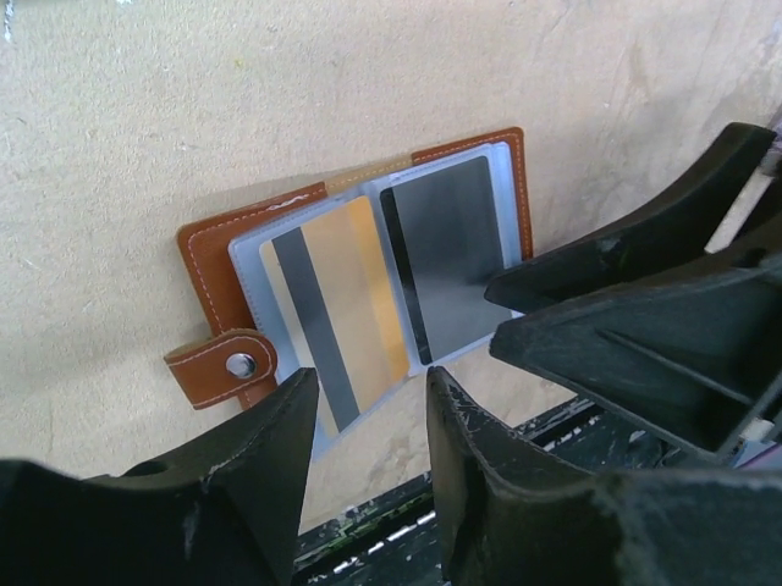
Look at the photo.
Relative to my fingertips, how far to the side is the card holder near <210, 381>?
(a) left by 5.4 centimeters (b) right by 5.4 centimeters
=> a
